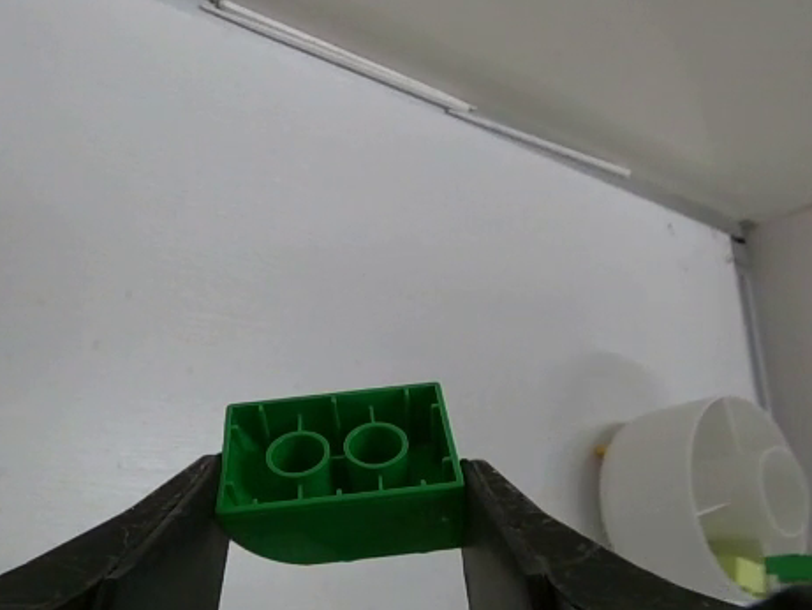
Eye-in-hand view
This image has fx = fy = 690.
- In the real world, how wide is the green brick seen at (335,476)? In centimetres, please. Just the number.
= 4.8
